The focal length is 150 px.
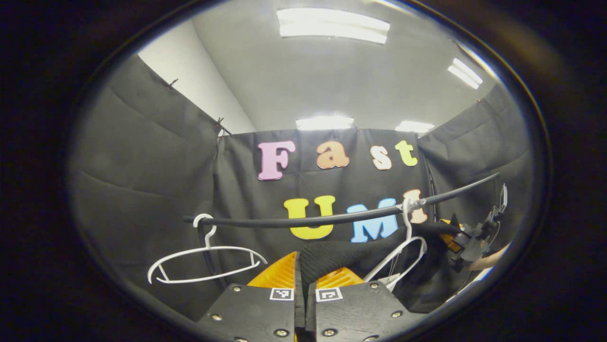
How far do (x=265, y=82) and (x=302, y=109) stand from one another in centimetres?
91.3

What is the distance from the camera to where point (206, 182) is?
0.939 metres

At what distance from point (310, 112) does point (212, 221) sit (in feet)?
8.391

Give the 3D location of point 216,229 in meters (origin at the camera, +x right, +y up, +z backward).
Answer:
(-0.629, -0.480, -0.895)

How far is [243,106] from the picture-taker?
206.8 cm

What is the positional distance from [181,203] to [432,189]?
191.9 cm

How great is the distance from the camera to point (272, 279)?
0.251ft

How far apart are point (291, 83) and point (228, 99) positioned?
84.2cm

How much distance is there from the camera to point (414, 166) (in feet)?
3.739

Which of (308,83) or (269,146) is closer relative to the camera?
(269,146)

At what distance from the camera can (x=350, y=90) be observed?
182.0 centimetres

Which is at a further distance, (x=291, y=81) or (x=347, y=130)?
(x=291, y=81)

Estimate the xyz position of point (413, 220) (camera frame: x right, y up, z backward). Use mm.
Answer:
(898, -449, -927)

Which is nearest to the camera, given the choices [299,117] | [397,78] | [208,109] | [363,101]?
[208,109]

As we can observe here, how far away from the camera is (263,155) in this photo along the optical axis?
1165mm

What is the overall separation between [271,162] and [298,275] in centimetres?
110.6

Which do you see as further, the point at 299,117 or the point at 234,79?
the point at 299,117

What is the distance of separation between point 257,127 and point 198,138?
2.068 meters

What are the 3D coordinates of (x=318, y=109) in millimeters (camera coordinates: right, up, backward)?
(256, 1203, -2357)

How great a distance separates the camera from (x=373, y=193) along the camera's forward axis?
1050 mm

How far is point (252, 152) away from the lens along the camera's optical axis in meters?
1.167

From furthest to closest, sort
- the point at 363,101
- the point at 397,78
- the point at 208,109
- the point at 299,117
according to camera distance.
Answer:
the point at 299,117 → the point at 363,101 → the point at 397,78 → the point at 208,109

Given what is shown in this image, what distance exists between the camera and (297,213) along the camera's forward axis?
1020mm
